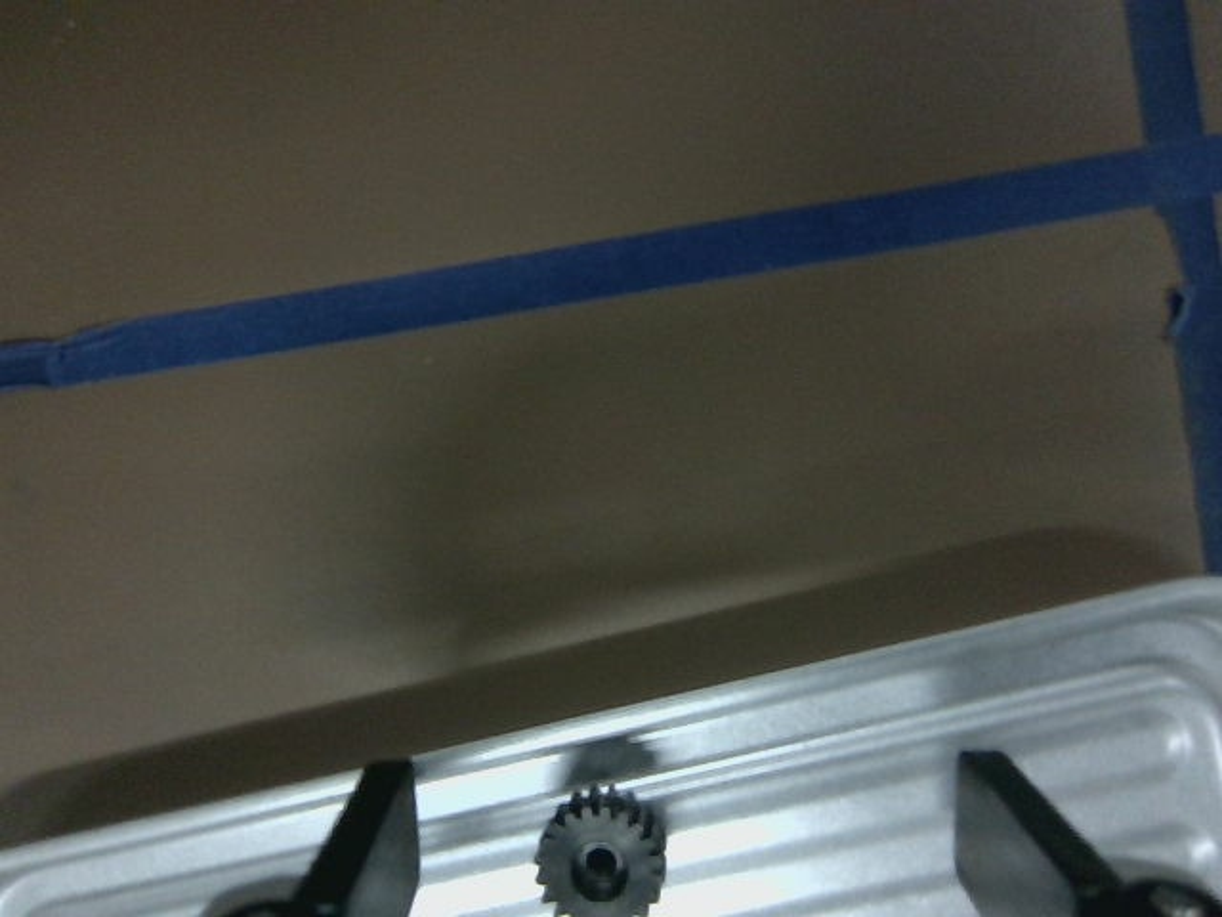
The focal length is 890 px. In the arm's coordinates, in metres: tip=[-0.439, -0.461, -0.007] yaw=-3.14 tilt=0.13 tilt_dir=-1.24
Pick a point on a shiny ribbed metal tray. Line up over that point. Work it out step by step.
Shiny ribbed metal tray: at (799, 782)
Going straight down, the gripper lands at: (680, 778)
Offset right in the picture ~ 0.021 m
Offset up in the picture ~ 0.001 m
Picture right, in the arm's axes = (cos(yaw), sin(yaw)) = (cos(-3.14), sin(-3.14)) = (-1.000, -0.002)
Picture up, in the arm's axes = (-sin(yaw), cos(yaw)) = (0.002, -1.000)
Move = offset right * picture right + offset up * picture up = 0.021 * (-1.000, -0.002) + 0.001 * (0.002, -1.000) = (-0.021, -0.001) m
Goal = tip + move = (-0.439, -0.461) + (-0.021, -0.001) = (-0.460, -0.462) m
Distance to move = sqrt((-0.021)**2 + (-0.001)**2) = 0.021 m
Already lined up (within 0.02 m)? 0.021 >= 0.02, so no
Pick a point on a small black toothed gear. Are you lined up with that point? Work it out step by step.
Small black toothed gear: at (600, 858)
Going straight down, the gripper lands at: (680, 778)
Offset right in the picture ~ -0.014 m
Offset up in the picture ~ -0.010 m
Picture right, in the arm's axes = (cos(yaw), sin(yaw)) = (cos(-3.14), sin(-3.14)) = (-1.000, -0.002)
Picture up, in the arm's axes = (-sin(yaw), cos(yaw)) = (0.002, -1.000)
Move = offset right * picture right + offset up * picture up = -0.014 * (-1.000, -0.002) + (-0.010) * (0.002, -1.000) = (0.014, 0.010) m
Goal = tip + move = (-0.439, -0.461) + (0.014, 0.010) = (-0.425, -0.451) m
Distance to move = sqrt(0.014**2 + 0.010**2) = 0.017 m
Lined up (within 0.02 m)? 0.017 < 0.02, so yes
